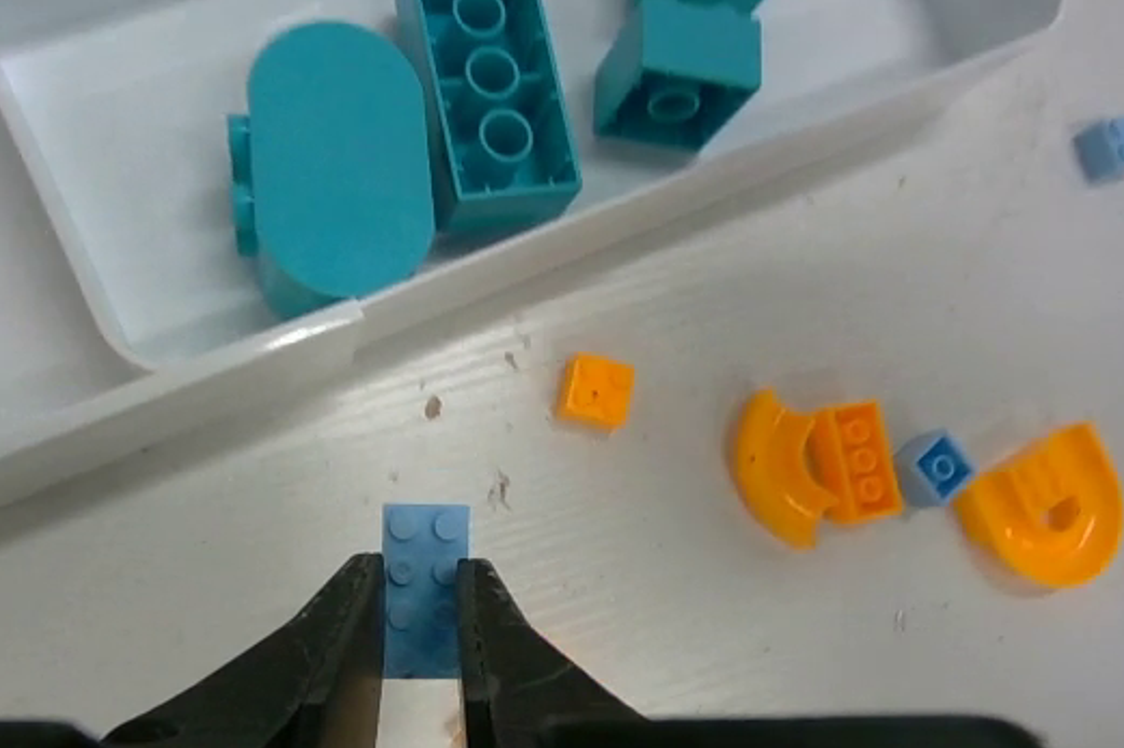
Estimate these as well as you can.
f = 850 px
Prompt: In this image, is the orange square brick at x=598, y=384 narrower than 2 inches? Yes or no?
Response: Yes.

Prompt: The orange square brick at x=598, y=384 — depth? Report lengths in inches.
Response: Around 8.5 inches.

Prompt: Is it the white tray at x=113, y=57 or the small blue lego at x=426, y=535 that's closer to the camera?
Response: The small blue lego.

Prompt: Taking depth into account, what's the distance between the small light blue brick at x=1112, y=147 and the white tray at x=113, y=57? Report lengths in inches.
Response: Around 11.4 inches.

